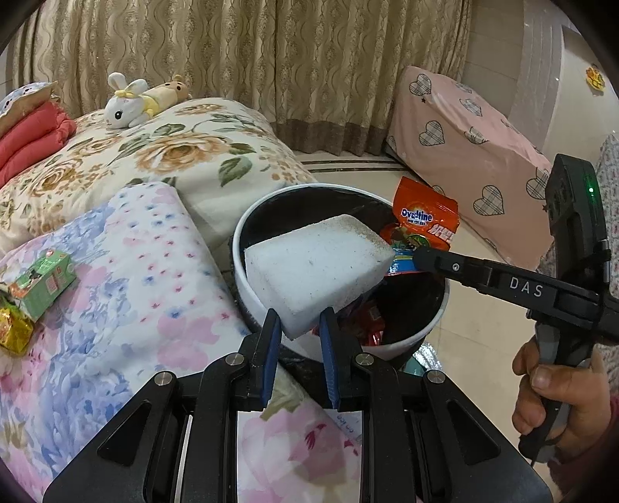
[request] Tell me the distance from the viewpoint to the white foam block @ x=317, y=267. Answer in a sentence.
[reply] Along the camera's viewing axis, the white foam block @ x=317, y=267 is 118 millimeters out.
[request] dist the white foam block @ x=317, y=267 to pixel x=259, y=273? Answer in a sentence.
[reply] The straight-line distance between the white foam block @ x=317, y=267 and pixel x=259, y=273 is 29 millimeters.
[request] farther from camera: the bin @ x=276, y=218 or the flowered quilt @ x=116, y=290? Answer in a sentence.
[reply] Of the two, the bin @ x=276, y=218 and the flowered quilt @ x=116, y=290, the farther is the bin.
